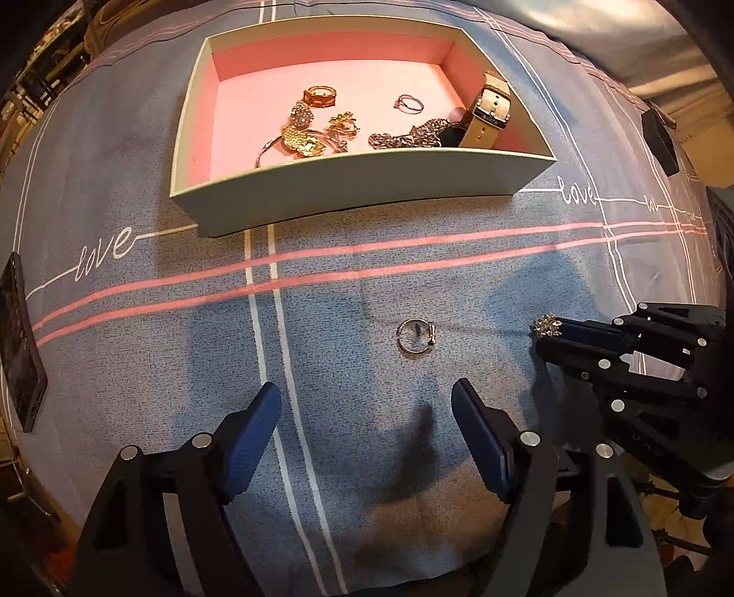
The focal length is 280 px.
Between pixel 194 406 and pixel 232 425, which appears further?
pixel 194 406

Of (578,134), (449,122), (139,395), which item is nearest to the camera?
(139,395)

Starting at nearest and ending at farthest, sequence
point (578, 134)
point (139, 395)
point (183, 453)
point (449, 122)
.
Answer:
point (183, 453) → point (139, 395) → point (449, 122) → point (578, 134)

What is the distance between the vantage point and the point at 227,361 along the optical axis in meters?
0.127

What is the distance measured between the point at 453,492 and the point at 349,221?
0.164 metres

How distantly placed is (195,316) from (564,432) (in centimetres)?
24.0

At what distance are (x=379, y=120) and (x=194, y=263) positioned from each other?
0.147 meters

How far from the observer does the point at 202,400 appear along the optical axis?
0.395 feet

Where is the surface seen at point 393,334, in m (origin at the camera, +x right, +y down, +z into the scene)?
(0.014, 0.013, 0.142)

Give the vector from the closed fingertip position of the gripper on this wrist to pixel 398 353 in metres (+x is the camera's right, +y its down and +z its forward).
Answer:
(0.016, -0.012, 0.010)

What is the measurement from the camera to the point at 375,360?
13.8 cm

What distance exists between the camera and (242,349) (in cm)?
12.9

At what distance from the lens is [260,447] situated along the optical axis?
0.289ft

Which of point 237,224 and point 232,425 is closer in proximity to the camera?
point 232,425

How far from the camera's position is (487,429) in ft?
0.263

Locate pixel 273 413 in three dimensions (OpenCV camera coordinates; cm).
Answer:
(-3.9, 4.4, 10.8)

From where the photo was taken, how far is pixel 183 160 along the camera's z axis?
0.095 m

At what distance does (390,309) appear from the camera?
0.144m

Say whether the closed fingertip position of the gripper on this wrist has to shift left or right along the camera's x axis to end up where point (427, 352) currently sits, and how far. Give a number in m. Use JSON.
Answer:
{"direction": "right", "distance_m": 0.032}

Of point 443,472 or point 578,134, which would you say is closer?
point 443,472

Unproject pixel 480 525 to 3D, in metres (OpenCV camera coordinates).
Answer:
(0.071, 0.136, 0.127)

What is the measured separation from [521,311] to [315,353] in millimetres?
124

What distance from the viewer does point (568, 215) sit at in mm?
174

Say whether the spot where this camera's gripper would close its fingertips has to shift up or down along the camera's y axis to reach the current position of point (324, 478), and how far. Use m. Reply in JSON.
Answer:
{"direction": "down", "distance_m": 0.051}

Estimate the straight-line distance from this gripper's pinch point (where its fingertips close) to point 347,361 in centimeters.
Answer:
1.4

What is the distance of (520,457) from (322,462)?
9.5 cm

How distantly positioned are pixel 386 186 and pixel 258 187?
0.063 metres
